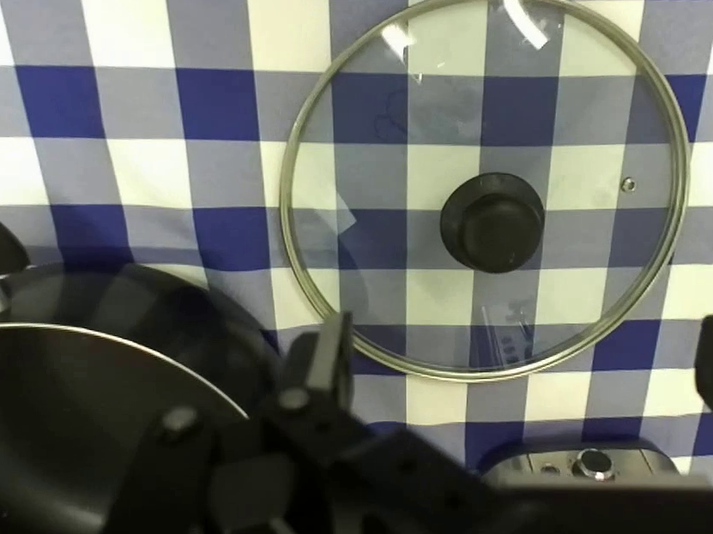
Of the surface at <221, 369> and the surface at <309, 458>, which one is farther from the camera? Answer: The surface at <221, 369>.
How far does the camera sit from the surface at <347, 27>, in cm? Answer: Approx. 34.6 cm.
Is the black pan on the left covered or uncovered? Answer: The pan is uncovered.
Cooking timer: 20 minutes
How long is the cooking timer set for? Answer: The cooking timer is set for 20 minutes.
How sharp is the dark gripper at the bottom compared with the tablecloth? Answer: Blurry and out of focus
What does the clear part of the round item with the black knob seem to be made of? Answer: It seems to be made of glass.
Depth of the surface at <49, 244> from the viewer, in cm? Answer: Approx. 40.0 cm.
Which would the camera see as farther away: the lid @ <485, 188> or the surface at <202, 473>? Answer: The lid @ <485, 188>.
